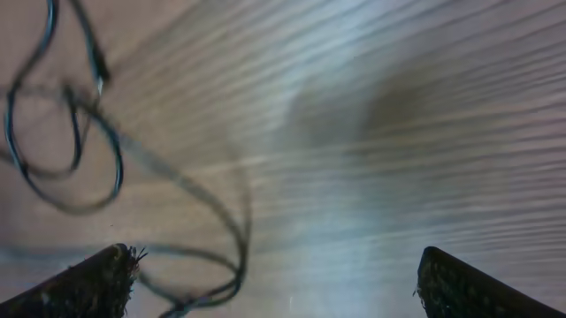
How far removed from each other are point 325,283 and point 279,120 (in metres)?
0.147

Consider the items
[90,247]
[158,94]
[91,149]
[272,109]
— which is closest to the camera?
[272,109]

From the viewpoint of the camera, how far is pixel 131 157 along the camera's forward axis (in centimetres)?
26.3

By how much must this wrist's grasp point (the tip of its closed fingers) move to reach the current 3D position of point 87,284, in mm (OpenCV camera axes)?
(-48, -3, -23)

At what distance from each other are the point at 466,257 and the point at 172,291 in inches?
11.04

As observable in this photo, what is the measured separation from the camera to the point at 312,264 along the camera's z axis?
24.5 cm

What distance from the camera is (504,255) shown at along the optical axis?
19.8cm

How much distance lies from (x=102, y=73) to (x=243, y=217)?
17.3 cm

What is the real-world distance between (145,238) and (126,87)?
15.0 cm

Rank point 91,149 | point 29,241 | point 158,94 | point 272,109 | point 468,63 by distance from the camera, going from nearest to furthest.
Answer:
point 468,63 < point 272,109 < point 158,94 < point 91,149 < point 29,241

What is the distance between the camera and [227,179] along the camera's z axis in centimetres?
24.1

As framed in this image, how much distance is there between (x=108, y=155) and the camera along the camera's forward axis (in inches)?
10.64

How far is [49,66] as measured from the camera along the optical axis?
256 mm

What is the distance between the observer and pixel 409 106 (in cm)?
18.5

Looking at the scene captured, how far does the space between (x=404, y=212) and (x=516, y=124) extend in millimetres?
87

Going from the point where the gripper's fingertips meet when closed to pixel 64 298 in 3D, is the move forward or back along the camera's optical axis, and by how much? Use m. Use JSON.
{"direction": "back", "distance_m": 0.030}

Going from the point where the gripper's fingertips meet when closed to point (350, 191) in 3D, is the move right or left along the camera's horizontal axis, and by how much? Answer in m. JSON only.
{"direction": "right", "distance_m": 0.052}

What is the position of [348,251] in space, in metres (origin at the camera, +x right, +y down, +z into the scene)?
(0.055, 0.076, 0.231)

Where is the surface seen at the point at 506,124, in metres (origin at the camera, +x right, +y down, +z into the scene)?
(0.137, -0.020, 0.173)

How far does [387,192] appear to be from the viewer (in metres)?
0.206

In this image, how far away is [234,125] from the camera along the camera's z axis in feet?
0.734

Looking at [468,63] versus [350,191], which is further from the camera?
[350,191]

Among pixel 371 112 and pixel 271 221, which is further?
pixel 271 221

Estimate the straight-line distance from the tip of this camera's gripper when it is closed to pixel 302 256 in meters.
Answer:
0.159

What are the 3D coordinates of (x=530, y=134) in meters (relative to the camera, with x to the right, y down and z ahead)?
(0.150, -0.014, 0.171)

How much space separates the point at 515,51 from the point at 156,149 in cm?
26.3

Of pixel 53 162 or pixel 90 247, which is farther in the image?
pixel 90 247
